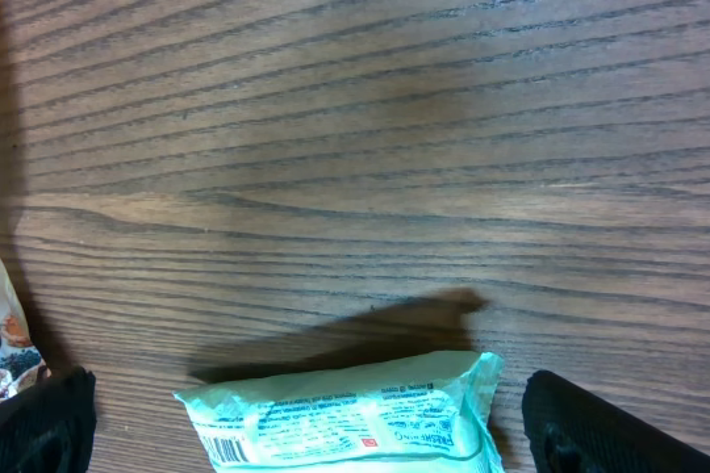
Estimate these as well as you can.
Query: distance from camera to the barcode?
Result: ~161 mm.
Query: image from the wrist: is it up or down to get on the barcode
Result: Down.
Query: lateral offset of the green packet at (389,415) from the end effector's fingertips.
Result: 23 mm to the right.
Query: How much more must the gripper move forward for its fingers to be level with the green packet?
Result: ~30 mm.
